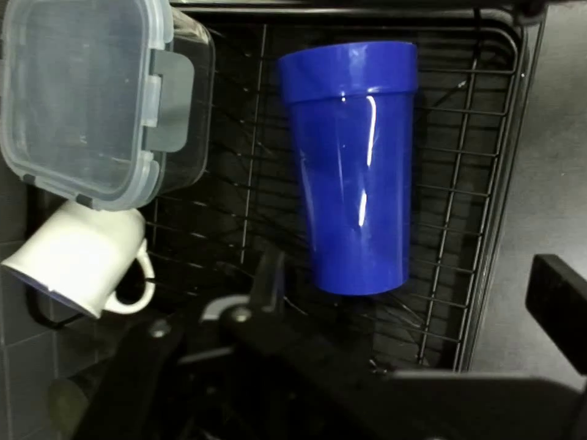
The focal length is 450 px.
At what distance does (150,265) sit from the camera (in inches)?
17.30

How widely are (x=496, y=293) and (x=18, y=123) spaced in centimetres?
40.5

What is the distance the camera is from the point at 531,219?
12.99 inches

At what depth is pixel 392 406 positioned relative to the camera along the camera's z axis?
74 mm

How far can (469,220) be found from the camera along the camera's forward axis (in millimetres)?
317

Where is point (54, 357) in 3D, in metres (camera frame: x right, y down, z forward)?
(-0.238, 0.138, 0.467)

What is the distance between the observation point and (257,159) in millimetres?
392

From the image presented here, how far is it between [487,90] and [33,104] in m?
0.338

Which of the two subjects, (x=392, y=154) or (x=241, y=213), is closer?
(x=392, y=154)

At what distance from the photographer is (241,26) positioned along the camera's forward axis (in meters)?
0.386

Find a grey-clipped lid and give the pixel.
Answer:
[79, 98]

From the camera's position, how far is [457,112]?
0.992 ft

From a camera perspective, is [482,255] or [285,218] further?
[285,218]

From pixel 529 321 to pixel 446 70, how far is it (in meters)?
0.202

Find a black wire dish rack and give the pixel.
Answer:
(498, 178)

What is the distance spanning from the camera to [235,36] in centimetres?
39.4

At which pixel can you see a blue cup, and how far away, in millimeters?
(354,171), 272 millimeters

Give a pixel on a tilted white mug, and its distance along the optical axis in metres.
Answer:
(86, 250), 0.396 metres

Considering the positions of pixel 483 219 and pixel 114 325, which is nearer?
pixel 483 219

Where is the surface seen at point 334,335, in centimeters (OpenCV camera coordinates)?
(3.5, 9.9, 38.1)

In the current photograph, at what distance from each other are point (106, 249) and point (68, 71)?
0.151 metres
